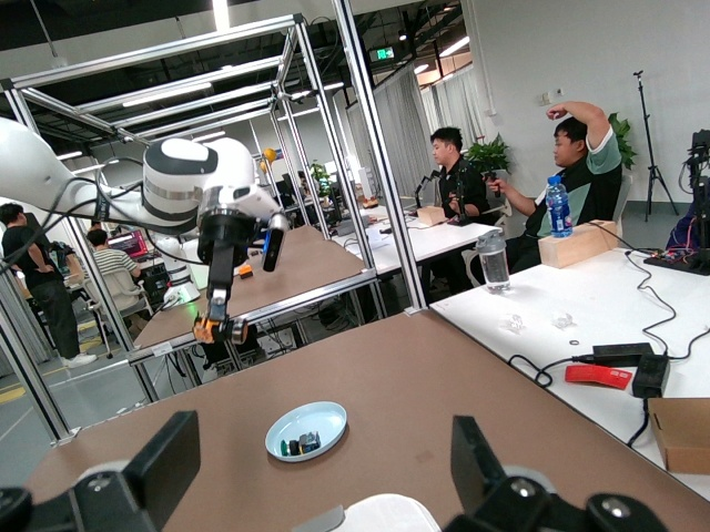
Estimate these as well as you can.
The depth at the point at x=42, y=102 is 1.74m.
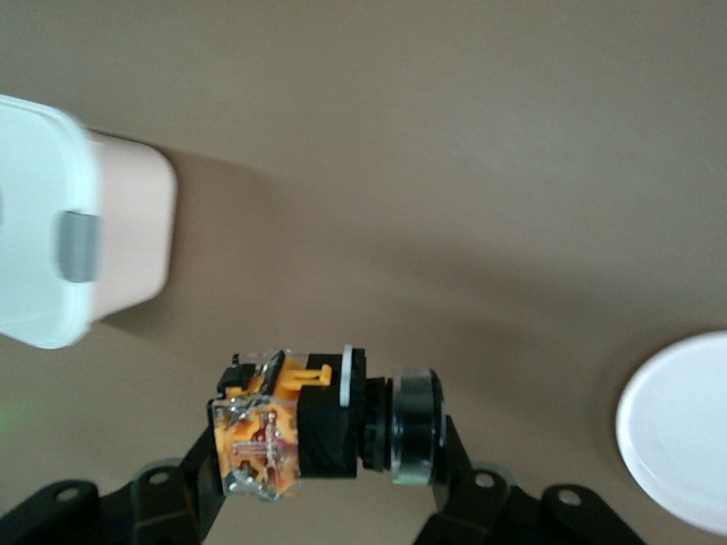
The depth at the point at x=546, y=413 is 0.45m.
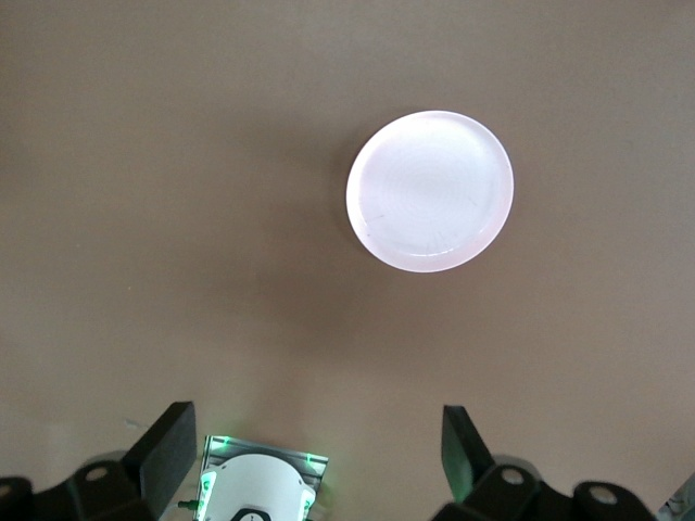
The depth at the point at x=505, y=439 is 0.65m.
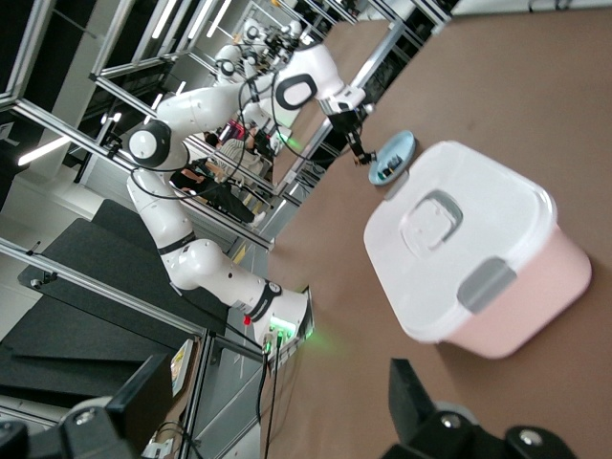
The depth at the point at x=382, y=320 is 0.78m.
